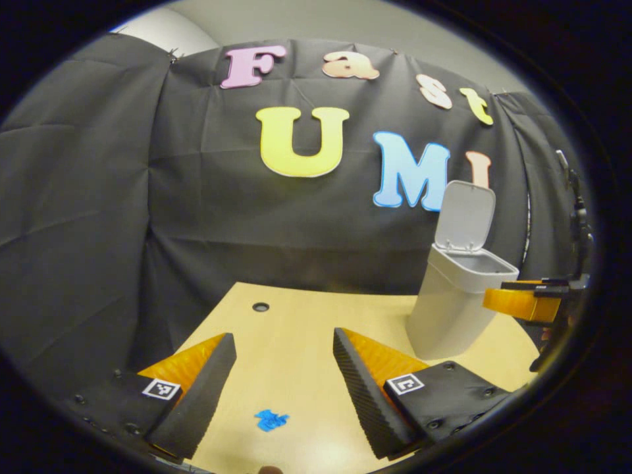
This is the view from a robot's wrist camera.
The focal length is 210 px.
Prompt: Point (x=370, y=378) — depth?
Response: 7.9 cm.

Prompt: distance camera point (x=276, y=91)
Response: 62.3 cm.

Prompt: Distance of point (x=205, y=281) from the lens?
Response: 75.4 cm.

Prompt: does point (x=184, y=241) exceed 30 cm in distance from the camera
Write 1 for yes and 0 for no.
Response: 1

